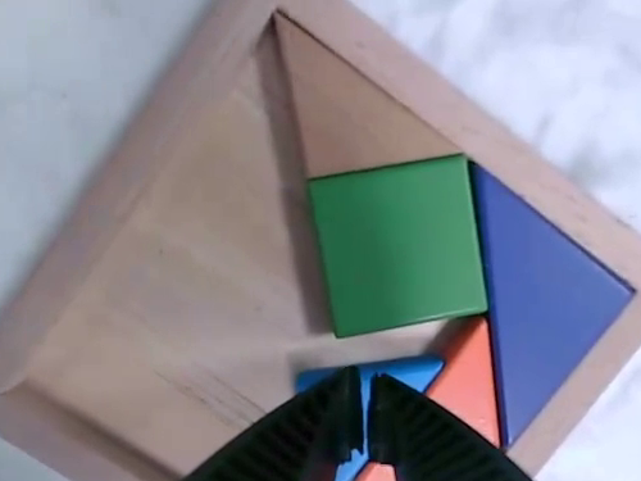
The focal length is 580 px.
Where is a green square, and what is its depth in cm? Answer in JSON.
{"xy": [396, 225], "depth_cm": 12.4}
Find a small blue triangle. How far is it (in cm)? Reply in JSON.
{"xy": [417, 372], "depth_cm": 13.1}
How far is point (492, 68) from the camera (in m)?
0.129
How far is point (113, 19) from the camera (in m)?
0.121
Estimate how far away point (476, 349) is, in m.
0.129
